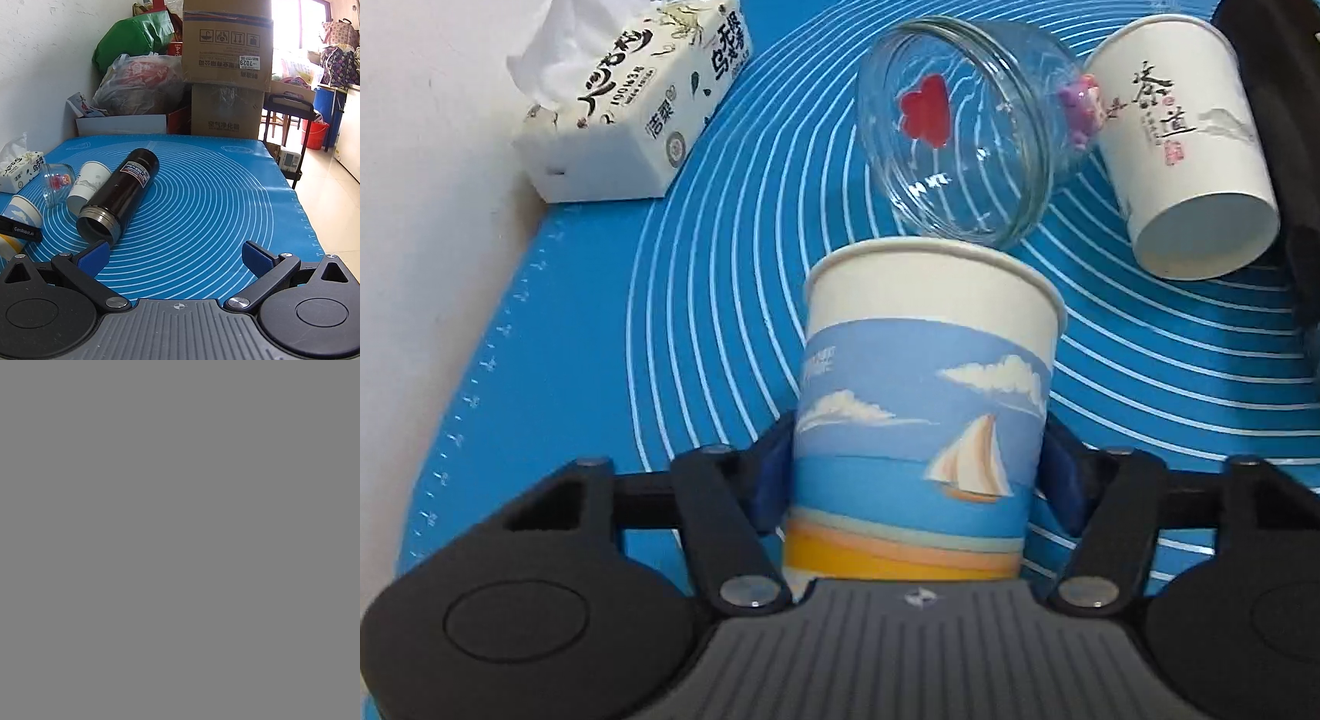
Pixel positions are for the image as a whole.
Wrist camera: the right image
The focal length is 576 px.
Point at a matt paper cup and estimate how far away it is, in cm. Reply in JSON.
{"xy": [922, 439], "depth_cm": 10.3}
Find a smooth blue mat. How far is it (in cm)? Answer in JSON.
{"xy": [1154, 401], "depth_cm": 16.5}
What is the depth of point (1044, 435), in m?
0.12
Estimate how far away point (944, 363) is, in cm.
10.8
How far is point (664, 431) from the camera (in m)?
0.18
